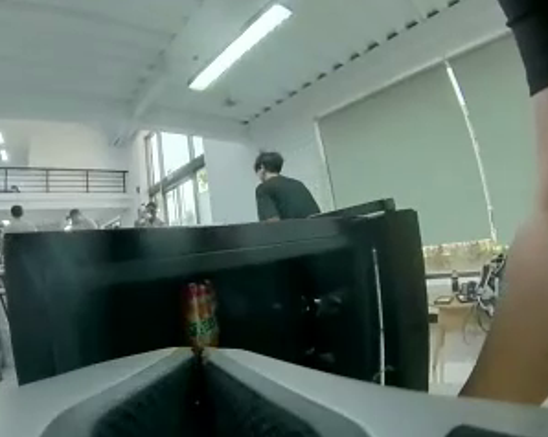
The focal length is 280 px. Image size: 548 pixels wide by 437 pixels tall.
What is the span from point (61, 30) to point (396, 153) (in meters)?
3.981

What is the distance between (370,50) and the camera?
3.272 metres

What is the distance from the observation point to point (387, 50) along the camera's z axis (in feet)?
10.467

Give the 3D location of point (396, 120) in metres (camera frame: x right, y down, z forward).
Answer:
(1.605, -1.236, 3.504)

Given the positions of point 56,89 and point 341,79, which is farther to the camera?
point 341,79

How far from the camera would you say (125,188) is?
18.251ft

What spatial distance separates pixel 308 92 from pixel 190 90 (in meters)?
1.719

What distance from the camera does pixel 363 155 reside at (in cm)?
383.5

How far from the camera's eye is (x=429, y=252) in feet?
11.457

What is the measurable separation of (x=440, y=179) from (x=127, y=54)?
3831 mm

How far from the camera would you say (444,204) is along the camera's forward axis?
3.327m

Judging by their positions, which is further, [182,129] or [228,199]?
[228,199]

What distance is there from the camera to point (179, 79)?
3064mm

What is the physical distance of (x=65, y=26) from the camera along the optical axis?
169.8 cm

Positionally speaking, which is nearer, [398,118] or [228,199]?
[398,118]

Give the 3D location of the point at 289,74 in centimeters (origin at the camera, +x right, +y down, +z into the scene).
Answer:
(27.3, -191.8, 354.0)

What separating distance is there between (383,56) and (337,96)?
798 millimetres

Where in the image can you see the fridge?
(107, 302)
